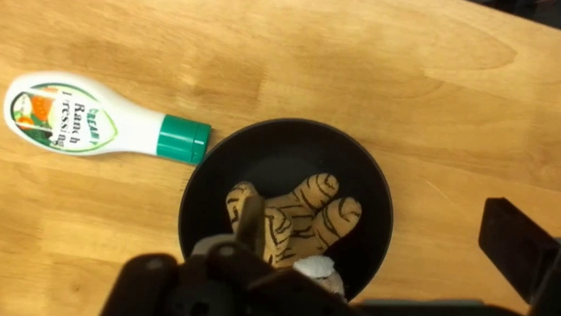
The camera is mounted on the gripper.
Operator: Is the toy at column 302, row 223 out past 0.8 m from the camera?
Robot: No.
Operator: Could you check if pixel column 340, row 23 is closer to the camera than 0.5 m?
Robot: Yes.
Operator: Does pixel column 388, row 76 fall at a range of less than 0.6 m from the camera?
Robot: Yes.
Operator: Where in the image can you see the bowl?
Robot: column 282, row 150
